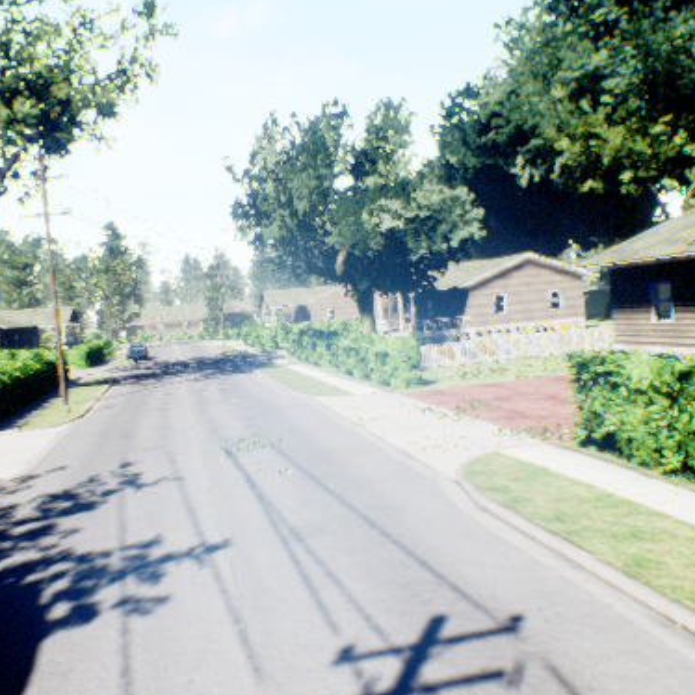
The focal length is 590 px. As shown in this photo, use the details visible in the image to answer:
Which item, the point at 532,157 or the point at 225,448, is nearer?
the point at 225,448

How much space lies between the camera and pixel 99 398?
2871 cm

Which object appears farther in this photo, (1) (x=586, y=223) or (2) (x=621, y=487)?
(1) (x=586, y=223)

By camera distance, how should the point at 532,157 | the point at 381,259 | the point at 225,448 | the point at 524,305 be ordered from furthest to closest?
the point at 532,157, the point at 524,305, the point at 381,259, the point at 225,448

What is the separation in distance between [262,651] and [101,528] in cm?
520

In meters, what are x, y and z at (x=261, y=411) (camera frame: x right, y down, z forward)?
(-3.26, 2.34, 21.63)

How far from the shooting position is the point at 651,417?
12.0 meters

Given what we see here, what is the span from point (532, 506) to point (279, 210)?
19.9 m

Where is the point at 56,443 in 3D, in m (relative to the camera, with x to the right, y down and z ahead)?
(-9.29, 3.04, 18.00)

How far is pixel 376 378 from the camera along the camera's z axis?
26.3 meters

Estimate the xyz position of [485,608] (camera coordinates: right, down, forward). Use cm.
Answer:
(154, 299, 714)

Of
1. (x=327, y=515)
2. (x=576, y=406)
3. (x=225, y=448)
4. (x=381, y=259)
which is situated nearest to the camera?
(x=327, y=515)

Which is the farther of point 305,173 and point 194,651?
point 305,173

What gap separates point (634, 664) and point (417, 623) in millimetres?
2077

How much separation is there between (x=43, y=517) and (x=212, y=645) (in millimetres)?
6245

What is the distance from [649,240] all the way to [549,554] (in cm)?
2043

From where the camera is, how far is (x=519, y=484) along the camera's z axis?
11348mm

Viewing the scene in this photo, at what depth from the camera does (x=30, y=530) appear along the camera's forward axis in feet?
33.5

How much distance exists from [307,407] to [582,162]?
44243mm

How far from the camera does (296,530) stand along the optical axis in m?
9.76

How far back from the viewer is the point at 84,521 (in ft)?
34.7

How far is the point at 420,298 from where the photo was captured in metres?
58.4

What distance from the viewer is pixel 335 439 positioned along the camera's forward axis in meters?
16.3
